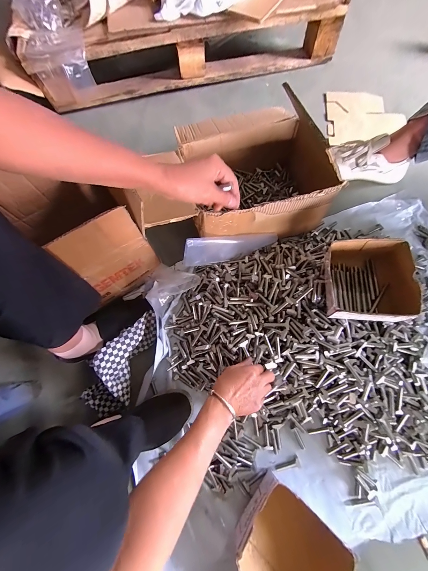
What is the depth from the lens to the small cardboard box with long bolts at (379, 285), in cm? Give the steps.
Opposite edges: (325, 286), (420, 286)
Real span across the view ≈ 19.3 cm
Span in the image = 420 - 325 = 95 px
Focal length ≈ 220 px
Depth = focal length × real span / span in the image = 220 × 19.3 / 95 = 44.7 cm
